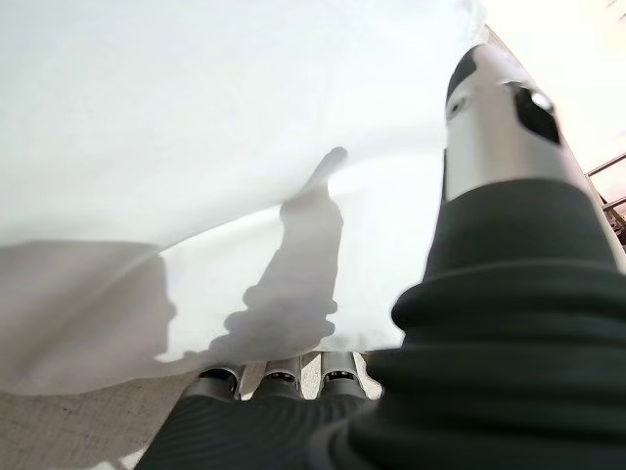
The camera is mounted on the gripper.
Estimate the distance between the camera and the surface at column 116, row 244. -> Somewhere near 5.3 inches.
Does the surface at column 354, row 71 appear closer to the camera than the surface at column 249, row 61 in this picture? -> no
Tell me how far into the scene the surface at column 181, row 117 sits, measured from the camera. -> I'd estimate 6.4 inches.
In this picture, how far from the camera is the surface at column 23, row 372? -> Maybe 4.8 inches.
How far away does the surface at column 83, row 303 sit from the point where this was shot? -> Its depth is about 5.0 inches.
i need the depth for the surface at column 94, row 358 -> Maybe 5.1 inches.
